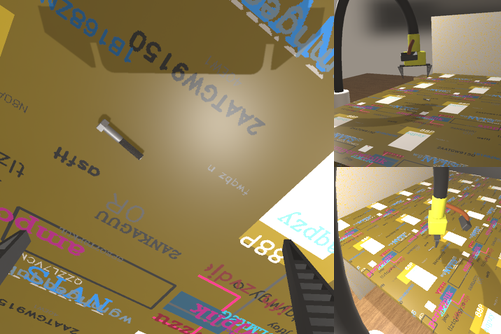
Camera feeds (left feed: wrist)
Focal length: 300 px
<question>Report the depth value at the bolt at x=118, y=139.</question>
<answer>I'd estimate 202 mm.</answer>
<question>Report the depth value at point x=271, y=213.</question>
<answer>I'd estimate 219 mm.</answer>
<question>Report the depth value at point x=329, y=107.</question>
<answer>I'd estimate 171 mm.</answer>
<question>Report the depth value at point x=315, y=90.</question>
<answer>I'd estimate 168 mm.</answer>
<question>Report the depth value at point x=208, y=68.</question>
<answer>I'd estimate 174 mm.</answer>
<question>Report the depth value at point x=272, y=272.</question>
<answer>I'd estimate 250 mm.</answer>
